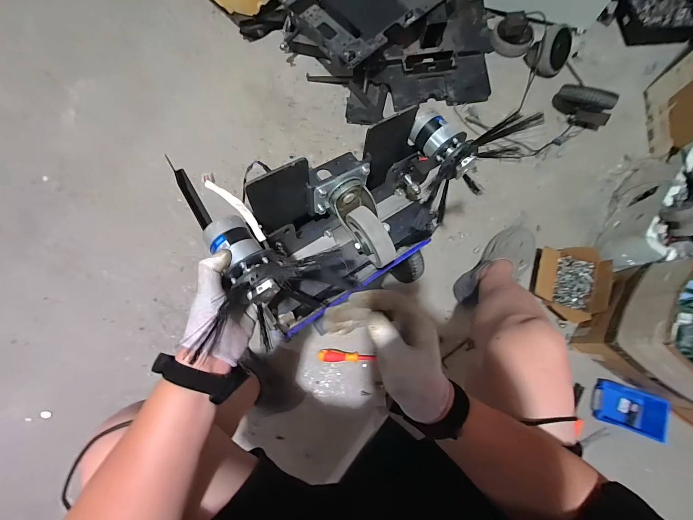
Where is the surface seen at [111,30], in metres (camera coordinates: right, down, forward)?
(-0.899, -0.878, 1.230)

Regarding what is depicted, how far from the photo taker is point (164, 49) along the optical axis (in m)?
1.183

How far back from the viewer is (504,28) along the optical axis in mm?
1114

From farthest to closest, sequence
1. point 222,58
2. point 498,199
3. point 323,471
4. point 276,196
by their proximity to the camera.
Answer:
point 222,58, point 498,199, point 323,471, point 276,196

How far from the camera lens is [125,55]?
1.173 metres

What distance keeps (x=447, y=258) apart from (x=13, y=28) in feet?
5.977

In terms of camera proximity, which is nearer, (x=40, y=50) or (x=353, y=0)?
(x=353, y=0)

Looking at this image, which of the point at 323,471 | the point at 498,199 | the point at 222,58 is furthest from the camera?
the point at 222,58

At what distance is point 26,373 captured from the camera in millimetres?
917

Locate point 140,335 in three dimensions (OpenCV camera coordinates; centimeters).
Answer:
(-59.3, 21.7, 92.5)

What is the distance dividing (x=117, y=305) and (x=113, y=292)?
0.134ft

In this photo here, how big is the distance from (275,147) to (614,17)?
1.267 meters

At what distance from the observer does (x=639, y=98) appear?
1.069 m

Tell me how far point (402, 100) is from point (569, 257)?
0.721 meters

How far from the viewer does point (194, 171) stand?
105.5cm

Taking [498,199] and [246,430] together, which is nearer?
[246,430]

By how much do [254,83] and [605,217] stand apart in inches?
48.72

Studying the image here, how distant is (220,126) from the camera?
3.622 feet

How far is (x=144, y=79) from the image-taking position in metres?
1.135

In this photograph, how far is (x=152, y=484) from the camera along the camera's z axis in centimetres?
31.6

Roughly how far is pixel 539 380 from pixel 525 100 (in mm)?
1038

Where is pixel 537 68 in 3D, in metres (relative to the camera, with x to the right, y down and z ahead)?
(0.646, -0.648, 1.091)

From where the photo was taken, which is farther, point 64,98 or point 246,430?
point 64,98
